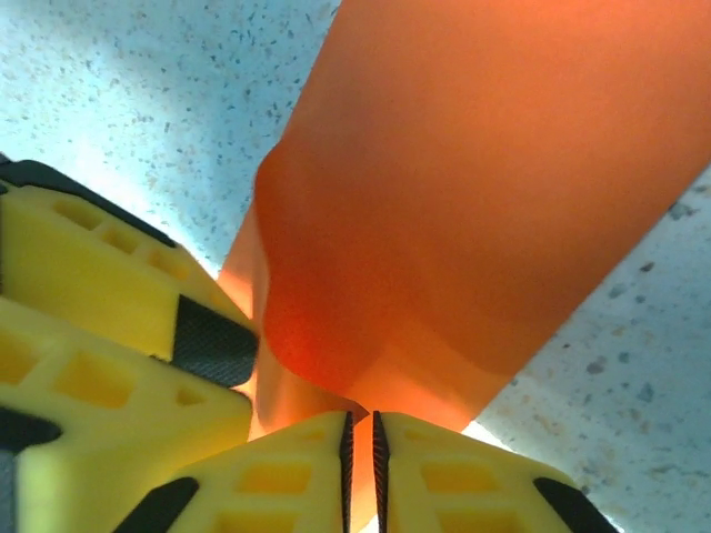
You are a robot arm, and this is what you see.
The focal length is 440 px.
From this vantage point, how far off is pixel (646, 124)? Report lengths in centimetres. Leave out the unit.
Answer: 8.2
the depth at pixel (593, 215)? Report lengths in centimetres. Leave out the unit.
Answer: 8.8
For this image, is the camera closer to pixel (478, 325) or not, when compared with pixel (171, 50)? (yes/no)
Answer: yes
